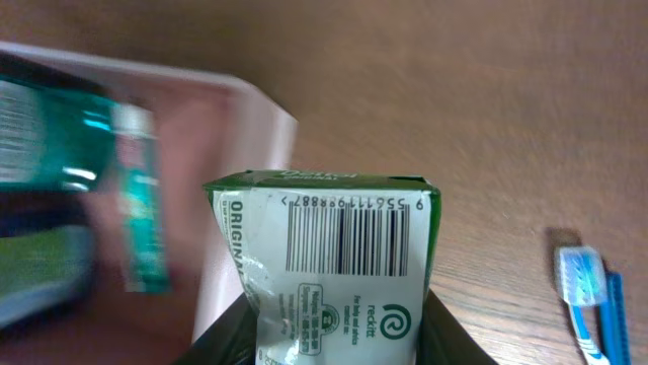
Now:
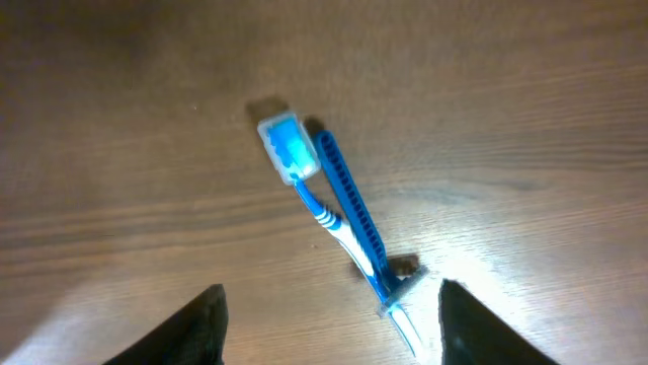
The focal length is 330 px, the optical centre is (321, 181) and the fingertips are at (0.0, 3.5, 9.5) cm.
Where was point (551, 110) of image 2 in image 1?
out of view
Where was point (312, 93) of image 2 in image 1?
[607, 238]
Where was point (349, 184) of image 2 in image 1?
[625, 324]
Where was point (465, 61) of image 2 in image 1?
out of view
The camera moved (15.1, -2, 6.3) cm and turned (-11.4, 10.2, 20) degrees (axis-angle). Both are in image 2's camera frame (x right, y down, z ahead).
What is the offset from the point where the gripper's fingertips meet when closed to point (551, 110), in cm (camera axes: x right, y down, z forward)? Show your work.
In image 1: out of view, so can't triangulate
Depth ≈ 19.7 cm
Right of the camera ≈ 13.9 cm
Down from the camera ≈ -4.3 cm
From the fingertips = (right, down, depth) − fingertips = (13.9, -4.3, 19.7) − (0.0, 3.5, 9.5) = (13.9, -7.8, 10.2) cm
Between the fingers? no
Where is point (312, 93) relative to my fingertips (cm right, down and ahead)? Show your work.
In image 1: (607, 238)
Lens distortion: small
Without the rotation = (607, 238) rotated by (11.4, -10.2, -20) degrees = (512, 90)
Disparity in x = 512 − 312 = 200 px
Pixels from centre = 512 − 321 = 191 px
Depth = (focal length × move right − pixels from centre × move ahead) ÷ disparity = (330 × 15.1 − 191 × 6.3) ÷ 200 = (4983 − 1203.3) ÷ 200 = 3779.7 ÷ 200 = 18.9 cm
Right of the camera = (x − centre x) × depth ÷ focal length = (312 − 321) × 18.9 ÷ 330 = -0.5 cm
Down from the camera = (y − centre y) × depth ÷ focal length = (93 − 181) × 18.9 ÷ 330 = -5.0 cm
From the fingertips = (right, down, depth) − fingertips = (-0.5, -5.0, 18.9) − (0.0, 3.5, 9.5) = (-0.5, -8.5, 9.4) cm
Between the fingers? no
